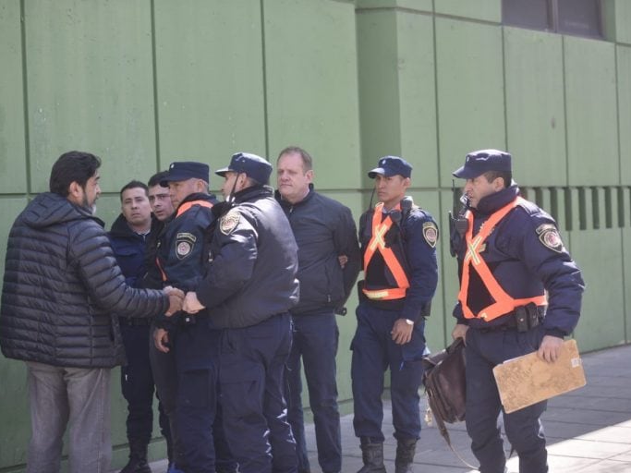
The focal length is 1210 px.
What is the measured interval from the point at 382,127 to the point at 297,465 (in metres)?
4.46

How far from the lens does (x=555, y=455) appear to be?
8.32 meters

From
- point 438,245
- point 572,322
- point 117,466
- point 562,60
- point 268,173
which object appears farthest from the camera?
point 562,60

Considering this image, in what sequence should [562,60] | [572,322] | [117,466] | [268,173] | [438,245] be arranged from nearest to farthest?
[572,322] → [268,173] → [117,466] → [438,245] → [562,60]

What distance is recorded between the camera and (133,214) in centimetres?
812

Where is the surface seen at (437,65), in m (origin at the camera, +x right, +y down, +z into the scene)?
(1.15, -1.61, 11.36)

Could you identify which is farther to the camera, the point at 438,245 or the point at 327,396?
the point at 438,245

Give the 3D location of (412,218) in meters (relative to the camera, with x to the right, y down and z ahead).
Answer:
(0.63, -0.12, 7.87)

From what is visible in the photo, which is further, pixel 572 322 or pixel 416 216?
pixel 416 216

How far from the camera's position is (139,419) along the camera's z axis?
8.01 meters

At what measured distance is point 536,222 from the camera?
20.7 feet

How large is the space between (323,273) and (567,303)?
214cm

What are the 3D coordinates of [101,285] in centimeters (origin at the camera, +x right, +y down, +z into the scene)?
(-115, 27, 647)

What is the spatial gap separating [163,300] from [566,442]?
136 inches

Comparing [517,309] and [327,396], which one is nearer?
[517,309]

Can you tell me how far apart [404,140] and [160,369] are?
4106 mm

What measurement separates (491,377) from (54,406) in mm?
2381

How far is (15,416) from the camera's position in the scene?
7828mm

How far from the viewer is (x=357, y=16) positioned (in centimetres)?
1097

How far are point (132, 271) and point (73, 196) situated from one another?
148 centimetres

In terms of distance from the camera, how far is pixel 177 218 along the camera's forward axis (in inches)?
288

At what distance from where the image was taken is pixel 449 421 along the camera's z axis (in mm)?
6703

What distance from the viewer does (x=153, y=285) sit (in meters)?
7.54
